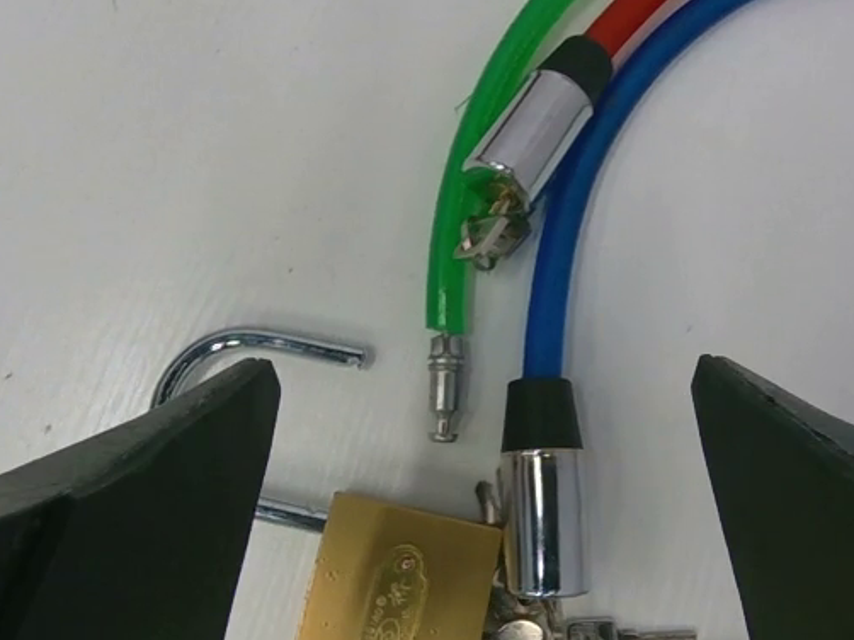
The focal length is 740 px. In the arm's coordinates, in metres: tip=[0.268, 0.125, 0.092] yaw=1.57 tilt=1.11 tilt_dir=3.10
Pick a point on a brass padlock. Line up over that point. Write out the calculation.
Brass padlock: at (390, 601)
Spot straight below the gripper: (469, 400)
Offset right in the image ~ -0.023 m
Offset up in the image ~ -0.056 m
Image right, in the arm's axes = (cos(yaw), sin(yaw)) = (cos(1.57), sin(1.57)) = (0.001, 1.000)
Image up, in the arm's axes = (-sin(yaw), cos(yaw)) = (-1.000, 0.001)
Move = offset right * image right + offset up * image up = -0.023 * (0.001, 1.000) + (-0.056) * (-1.000, 0.001) = (0.056, -0.023) m
New position = tip + move = (0.268, 0.125) + (0.056, -0.023) = (0.324, 0.102) m
Distance to move = sqrt(0.056**2 + (-0.023)**2) = 0.061 m
Lined up to begin with (within 0.02 m)? 0.061 >= 0.02, so no
